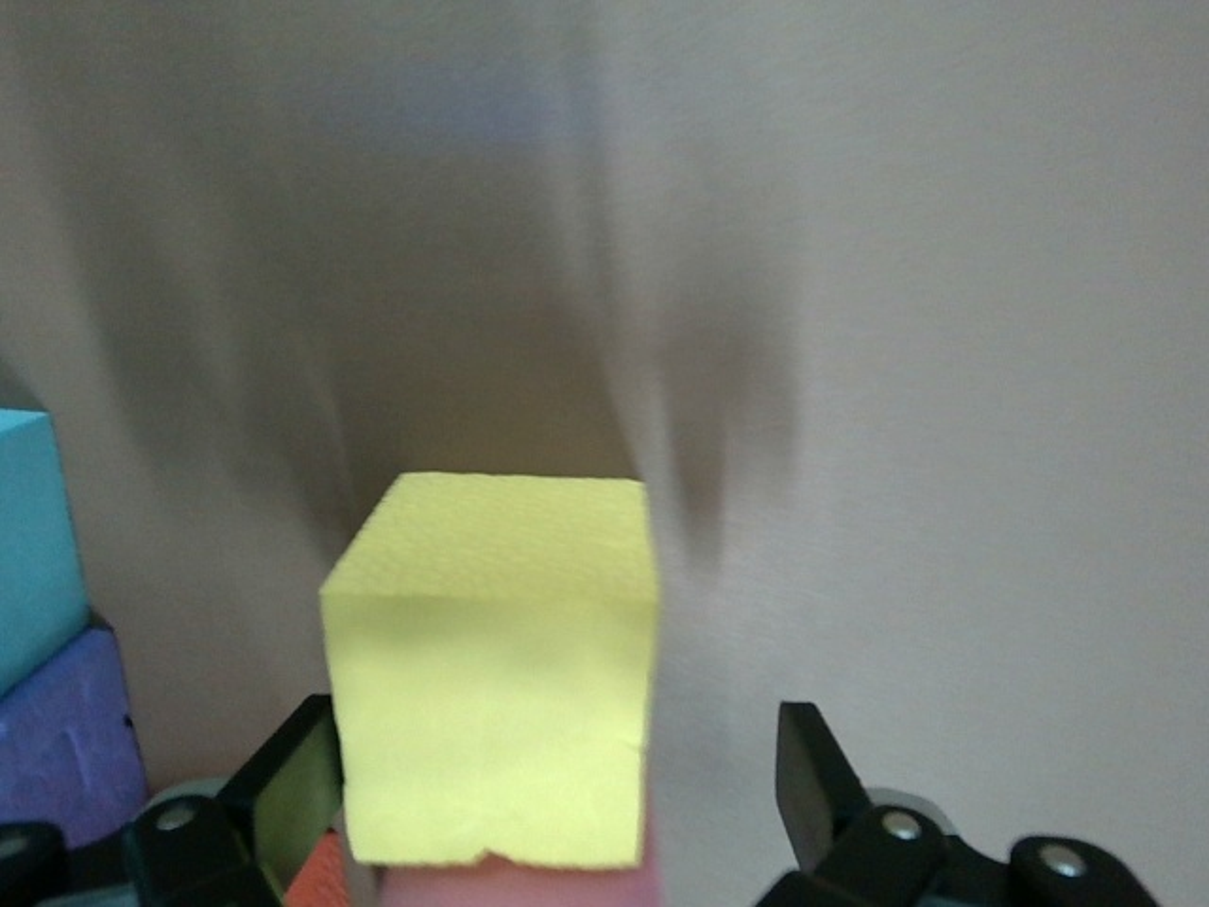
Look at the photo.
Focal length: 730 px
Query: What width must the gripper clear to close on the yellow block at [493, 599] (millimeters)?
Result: 56 mm.
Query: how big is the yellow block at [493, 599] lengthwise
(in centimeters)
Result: 7.9 cm.
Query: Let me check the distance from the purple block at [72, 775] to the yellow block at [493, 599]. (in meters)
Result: 0.138 m.
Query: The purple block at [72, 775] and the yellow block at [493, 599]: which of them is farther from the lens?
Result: The purple block.
